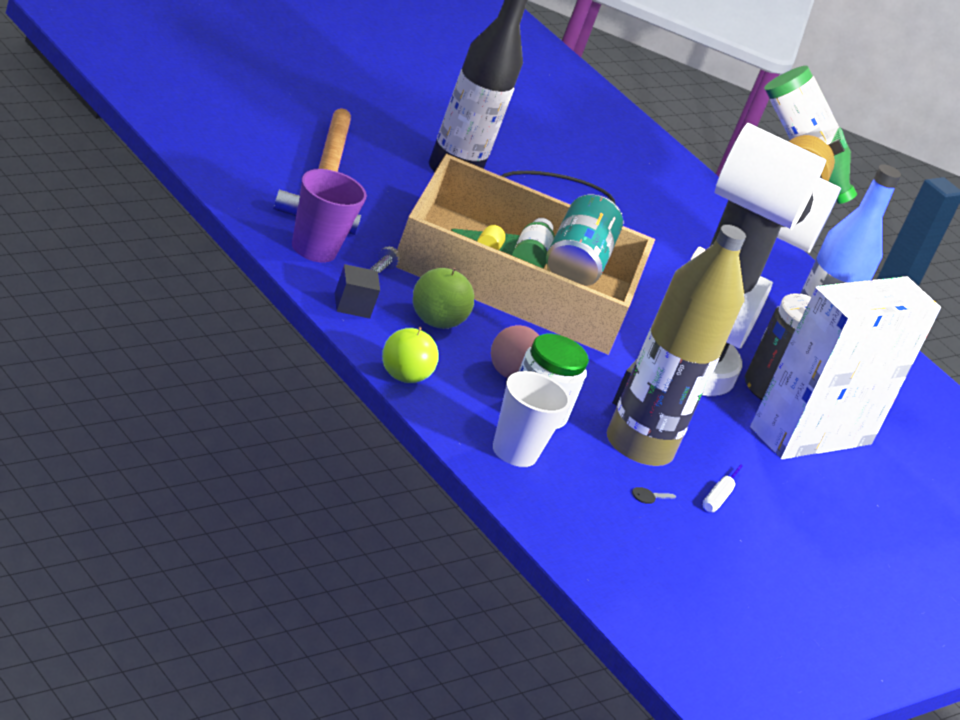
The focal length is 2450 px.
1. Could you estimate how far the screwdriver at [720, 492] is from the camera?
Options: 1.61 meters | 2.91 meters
2.91 meters
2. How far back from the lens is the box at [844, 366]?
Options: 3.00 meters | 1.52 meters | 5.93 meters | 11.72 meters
3.00 meters
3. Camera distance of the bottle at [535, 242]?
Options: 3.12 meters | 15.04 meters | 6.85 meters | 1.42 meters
3.12 meters
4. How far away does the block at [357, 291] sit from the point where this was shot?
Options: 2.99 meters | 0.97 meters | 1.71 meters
2.99 meters
